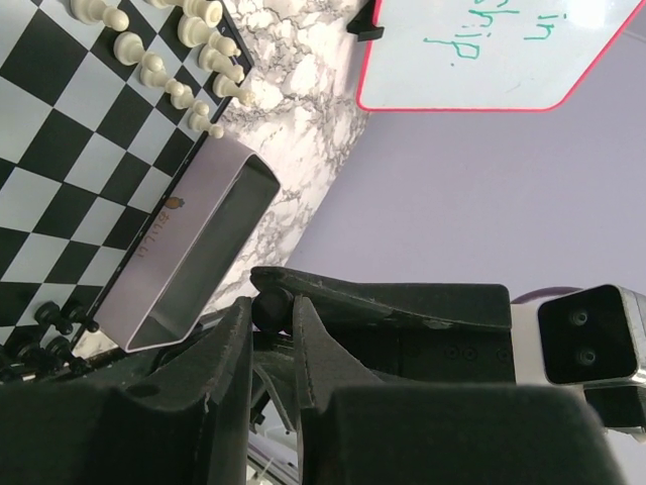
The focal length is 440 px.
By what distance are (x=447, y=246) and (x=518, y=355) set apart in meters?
0.654

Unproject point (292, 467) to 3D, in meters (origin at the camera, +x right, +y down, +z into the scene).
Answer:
(-0.059, 0.425, 0.817)

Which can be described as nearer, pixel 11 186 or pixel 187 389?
pixel 187 389

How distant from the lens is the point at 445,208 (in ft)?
2.796

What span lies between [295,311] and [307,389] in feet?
0.172

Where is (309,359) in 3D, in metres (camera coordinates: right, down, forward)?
(-0.003, 0.023, 0.088)

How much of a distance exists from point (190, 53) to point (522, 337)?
246 millimetres

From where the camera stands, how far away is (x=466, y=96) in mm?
616

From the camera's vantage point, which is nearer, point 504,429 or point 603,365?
point 504,429

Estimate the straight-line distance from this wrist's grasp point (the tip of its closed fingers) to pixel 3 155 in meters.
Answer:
0.146

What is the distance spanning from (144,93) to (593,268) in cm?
82.0

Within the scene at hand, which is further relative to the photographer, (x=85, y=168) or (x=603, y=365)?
(x=85, y=168)

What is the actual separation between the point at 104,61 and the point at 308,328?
18.2 centimetres

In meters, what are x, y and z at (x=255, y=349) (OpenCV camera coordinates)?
(-0.022, 0.035, 0.142)

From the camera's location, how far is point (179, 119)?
28.9 cm

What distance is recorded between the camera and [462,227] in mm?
848

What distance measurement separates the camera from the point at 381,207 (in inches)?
34.43

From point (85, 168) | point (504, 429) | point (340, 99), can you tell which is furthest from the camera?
point (340, 99)

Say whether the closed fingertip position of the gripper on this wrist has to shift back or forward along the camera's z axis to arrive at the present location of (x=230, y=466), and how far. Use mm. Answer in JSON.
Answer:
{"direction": "back", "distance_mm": 65}

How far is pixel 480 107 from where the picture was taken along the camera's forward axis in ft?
2.087

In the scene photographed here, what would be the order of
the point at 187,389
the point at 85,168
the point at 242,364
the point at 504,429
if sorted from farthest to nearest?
the point at 85,168
the point at 242,364
the point at 187,389
the point at 504,429

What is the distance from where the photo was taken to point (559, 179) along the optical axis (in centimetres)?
81.3

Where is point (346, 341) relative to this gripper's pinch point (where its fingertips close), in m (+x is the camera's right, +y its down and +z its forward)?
(0.029, 0.028, 0.067)

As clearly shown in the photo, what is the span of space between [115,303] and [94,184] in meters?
0.118

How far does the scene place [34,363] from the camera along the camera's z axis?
270 mm

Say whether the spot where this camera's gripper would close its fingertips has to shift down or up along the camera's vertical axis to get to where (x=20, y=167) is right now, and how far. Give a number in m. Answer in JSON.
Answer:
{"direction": "up", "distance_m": 0.057}

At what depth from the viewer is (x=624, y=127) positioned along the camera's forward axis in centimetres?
79.2
